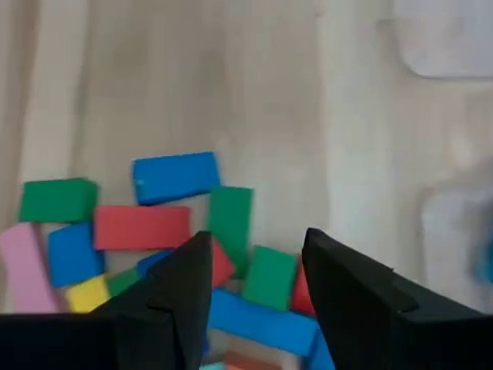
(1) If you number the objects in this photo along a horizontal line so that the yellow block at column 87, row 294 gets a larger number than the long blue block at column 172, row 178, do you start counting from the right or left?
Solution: right
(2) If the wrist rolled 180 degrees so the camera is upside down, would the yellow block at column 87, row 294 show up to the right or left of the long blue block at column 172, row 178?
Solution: right
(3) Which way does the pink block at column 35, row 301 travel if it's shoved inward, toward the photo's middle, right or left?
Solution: right
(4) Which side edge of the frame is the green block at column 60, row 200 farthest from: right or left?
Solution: right
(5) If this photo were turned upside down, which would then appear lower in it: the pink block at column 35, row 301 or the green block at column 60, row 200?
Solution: the green block
